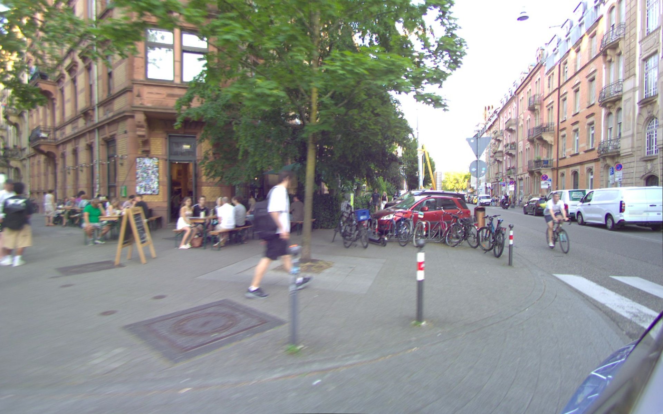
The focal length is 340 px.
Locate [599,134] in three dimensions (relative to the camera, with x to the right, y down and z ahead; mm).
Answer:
(20317, -4953, 25583)

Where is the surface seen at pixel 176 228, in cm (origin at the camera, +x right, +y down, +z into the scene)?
(-393, 64, 894)

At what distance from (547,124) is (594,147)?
981cm

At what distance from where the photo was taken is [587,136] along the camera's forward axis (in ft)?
90.6

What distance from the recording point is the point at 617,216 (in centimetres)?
1537

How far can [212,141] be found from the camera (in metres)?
11.6

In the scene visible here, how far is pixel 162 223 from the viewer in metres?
13.6

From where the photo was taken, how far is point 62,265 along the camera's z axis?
22.6 feet

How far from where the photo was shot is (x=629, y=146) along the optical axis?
21.3 metres

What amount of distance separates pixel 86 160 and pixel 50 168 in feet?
27.4

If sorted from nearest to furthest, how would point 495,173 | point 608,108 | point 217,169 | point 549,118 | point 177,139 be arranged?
point 217,169, point 177,139, point 608,108, point 549,118, point 495,173

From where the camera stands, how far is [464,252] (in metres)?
9.20

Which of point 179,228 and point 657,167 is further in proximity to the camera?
point 657,167

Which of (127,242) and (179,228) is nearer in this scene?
(127,242)

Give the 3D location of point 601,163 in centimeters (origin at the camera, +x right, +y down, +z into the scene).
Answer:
(2022, -284, 2527)

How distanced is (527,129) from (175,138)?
149 feet

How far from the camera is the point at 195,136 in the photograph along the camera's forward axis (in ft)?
46.3

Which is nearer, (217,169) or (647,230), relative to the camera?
(217,169)

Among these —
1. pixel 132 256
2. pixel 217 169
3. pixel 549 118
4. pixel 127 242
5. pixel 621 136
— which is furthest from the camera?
pixel 549 118

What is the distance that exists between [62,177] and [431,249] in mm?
22337

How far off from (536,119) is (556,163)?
29.4 ft

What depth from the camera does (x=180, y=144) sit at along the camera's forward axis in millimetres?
14173

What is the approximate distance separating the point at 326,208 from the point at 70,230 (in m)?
9.84
